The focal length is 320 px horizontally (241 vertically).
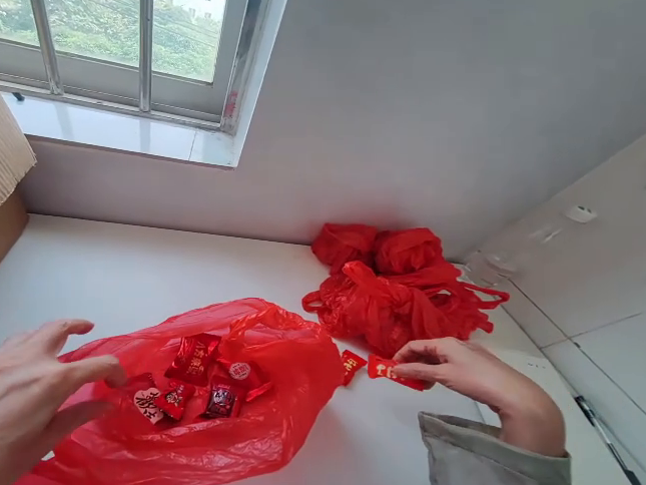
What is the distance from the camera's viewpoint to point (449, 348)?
319 millimetres

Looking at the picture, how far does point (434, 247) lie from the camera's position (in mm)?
552

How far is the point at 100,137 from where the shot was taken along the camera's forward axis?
483mm

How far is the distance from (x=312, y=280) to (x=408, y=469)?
339mm

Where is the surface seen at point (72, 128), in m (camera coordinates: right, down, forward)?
(-0.412, -0.253, 0.460)

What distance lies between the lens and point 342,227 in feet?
1.779

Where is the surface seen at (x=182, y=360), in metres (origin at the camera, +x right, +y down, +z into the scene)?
(-0.148, 0.166, 0.302)

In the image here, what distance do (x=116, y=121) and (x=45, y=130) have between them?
12.5 cm

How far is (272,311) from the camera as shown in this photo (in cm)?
23.7

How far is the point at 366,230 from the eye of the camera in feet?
1.833

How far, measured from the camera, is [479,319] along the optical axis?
505 millimetres

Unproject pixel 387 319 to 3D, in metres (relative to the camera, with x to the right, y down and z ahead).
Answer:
(0.077, 0.129, 0.418)

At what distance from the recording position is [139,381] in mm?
272

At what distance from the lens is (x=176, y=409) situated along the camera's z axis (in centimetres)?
26.3
